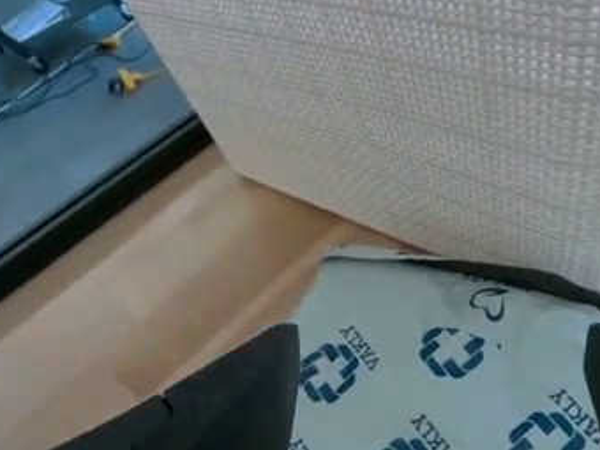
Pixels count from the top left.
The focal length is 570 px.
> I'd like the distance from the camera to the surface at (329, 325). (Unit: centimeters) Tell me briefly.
Close to 23.7 centimetres.
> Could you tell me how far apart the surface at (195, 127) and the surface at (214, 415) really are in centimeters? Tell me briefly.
39.0 centimetres
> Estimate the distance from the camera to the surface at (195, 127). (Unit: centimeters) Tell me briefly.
Roughly 44.3 centimetres from the viewpoint.
